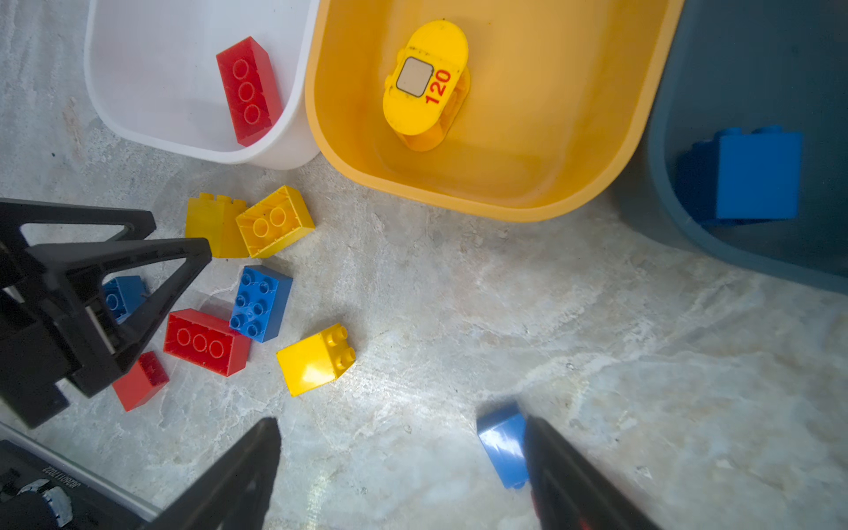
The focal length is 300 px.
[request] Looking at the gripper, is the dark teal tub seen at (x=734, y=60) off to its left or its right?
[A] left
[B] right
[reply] B
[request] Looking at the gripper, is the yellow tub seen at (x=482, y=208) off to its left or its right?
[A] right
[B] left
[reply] A
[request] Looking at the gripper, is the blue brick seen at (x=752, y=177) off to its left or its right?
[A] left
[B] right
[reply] B
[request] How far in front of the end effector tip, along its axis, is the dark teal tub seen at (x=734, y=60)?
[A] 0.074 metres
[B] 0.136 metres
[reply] B
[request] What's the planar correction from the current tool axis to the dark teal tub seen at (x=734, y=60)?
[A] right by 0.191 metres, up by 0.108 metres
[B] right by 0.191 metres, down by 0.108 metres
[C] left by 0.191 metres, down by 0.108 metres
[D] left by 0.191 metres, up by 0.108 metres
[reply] A
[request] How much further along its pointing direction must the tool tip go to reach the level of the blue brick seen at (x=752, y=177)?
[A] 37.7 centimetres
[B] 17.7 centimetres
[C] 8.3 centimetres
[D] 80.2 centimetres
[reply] C
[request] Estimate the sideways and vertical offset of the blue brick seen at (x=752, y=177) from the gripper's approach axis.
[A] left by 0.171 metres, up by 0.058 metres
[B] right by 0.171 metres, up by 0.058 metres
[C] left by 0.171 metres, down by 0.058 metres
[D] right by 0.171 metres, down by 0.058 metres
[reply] B
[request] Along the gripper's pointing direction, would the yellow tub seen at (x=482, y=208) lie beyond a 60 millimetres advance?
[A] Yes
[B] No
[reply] A
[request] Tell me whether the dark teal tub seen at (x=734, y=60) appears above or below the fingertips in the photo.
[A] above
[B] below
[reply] A
